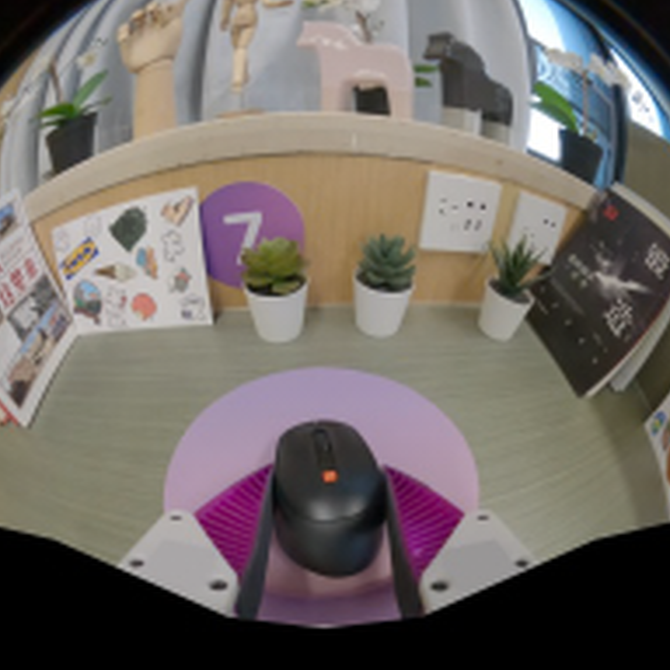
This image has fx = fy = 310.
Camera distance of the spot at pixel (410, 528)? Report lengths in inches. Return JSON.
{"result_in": 3.8}
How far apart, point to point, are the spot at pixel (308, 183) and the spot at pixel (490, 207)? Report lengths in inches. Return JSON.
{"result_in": 7.7}
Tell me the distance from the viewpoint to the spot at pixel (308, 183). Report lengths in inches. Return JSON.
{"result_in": 10.3}
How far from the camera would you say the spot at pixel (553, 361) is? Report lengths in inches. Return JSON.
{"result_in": 11.9}
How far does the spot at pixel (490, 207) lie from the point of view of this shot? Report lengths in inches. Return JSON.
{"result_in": 11.2}
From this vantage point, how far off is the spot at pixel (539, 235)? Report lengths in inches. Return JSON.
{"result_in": 12.1}
